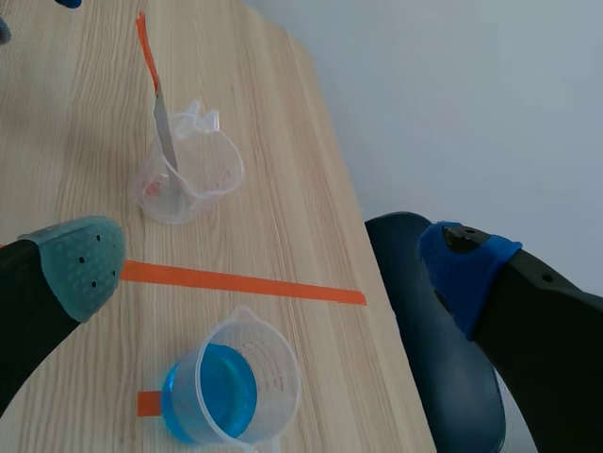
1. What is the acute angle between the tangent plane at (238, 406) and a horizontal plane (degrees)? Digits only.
48
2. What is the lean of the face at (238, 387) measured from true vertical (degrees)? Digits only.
46
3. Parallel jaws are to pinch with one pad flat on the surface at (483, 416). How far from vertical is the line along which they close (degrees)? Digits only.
44
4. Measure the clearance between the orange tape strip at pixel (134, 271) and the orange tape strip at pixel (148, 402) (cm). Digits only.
9.6
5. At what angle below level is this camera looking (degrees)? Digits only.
37
